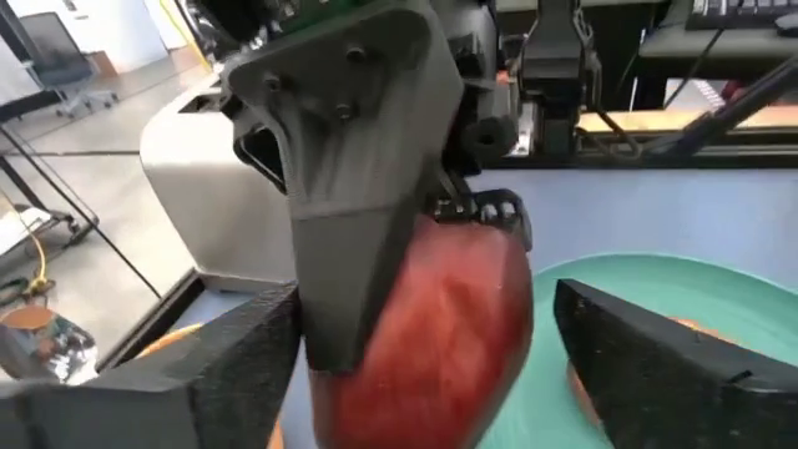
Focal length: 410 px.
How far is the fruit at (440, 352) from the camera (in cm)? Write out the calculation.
Physical size ≈ 3.3 cm
Endpoints: (380, 317), (504, 389)
Size in the image = √((504 - 380)² + (389 - 317)²) = 143 px
Distance from the camera = focal length · physical size / size in the image = 410 · 3.3 / 143 = 9.5 cm
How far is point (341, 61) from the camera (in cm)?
10.2
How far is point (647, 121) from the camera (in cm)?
59.1
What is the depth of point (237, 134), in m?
0.177
